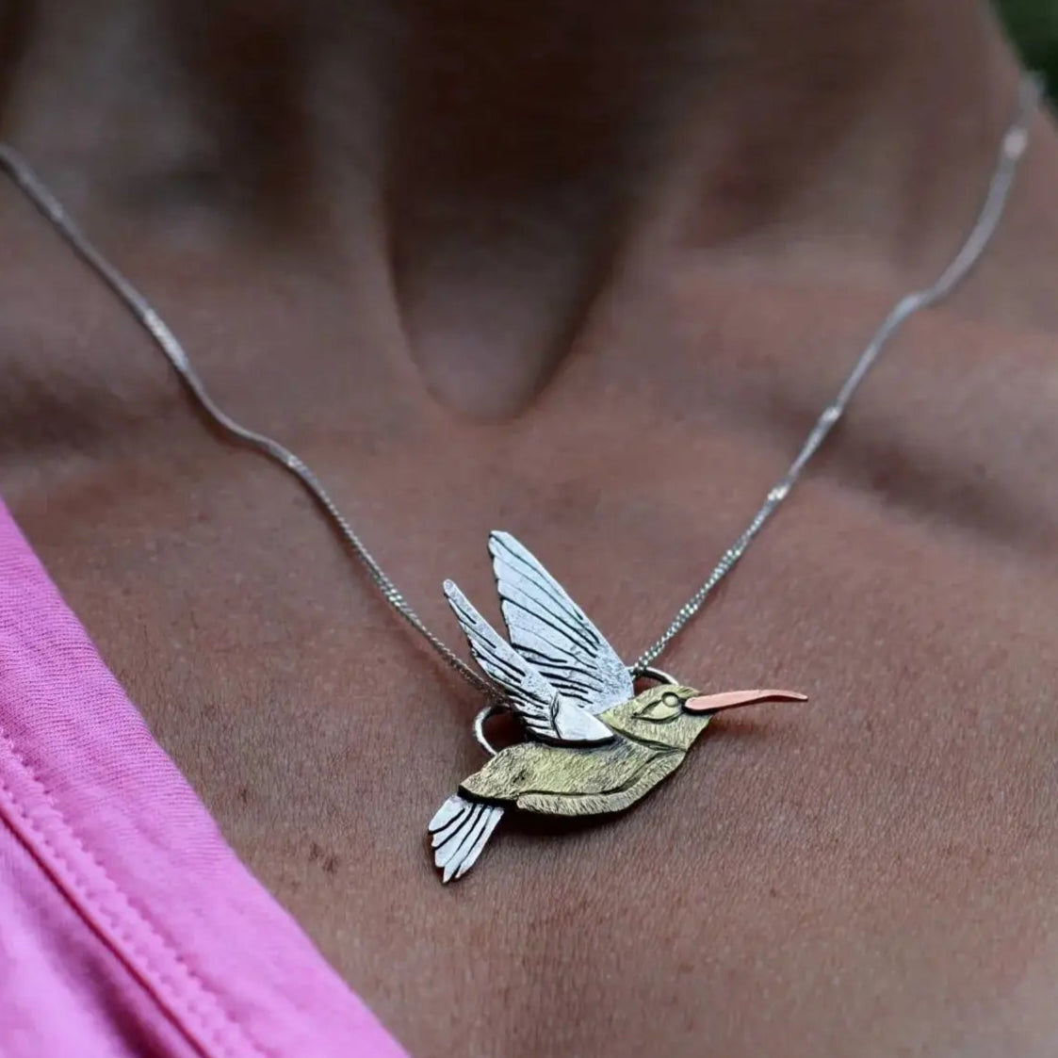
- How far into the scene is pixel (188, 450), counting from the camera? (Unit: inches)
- about 9.1 inches
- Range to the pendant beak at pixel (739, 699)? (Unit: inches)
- about 7.8 inches
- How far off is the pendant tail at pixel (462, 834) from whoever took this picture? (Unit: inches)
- about 7.4 inches
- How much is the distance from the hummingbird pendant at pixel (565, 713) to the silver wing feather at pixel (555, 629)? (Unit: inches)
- about 0.5 inches
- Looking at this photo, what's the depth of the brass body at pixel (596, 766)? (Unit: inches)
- about 7.6 inches
